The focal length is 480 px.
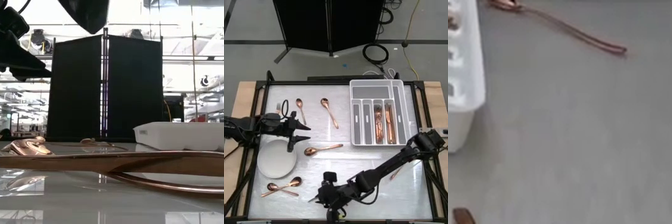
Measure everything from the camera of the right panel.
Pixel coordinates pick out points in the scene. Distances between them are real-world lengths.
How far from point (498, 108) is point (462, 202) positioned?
11.9cm

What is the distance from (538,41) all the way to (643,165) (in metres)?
0.199

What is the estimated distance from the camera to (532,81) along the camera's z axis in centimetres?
45.7

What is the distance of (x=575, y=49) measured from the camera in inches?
20.70

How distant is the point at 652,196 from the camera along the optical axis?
357 millimetres

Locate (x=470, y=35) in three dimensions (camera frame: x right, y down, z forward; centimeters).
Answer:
(-7.5, -6.4, 40.6)

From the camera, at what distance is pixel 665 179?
1.238 feet

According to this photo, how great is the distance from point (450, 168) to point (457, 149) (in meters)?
0.016

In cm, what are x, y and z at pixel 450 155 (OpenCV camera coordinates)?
(-8.1, 3.1, 34.8)

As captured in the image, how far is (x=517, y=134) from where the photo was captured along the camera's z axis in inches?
15.20

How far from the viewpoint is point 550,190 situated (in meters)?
0.340

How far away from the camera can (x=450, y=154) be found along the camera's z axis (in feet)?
1.142

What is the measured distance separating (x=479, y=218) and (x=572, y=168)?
0.090 meters

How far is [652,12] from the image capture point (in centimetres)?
64.1

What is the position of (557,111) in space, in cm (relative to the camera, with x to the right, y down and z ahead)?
(-0.4, 0.0, 42.3)

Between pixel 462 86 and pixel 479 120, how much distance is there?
0.033m

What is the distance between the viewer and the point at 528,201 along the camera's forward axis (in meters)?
0.326
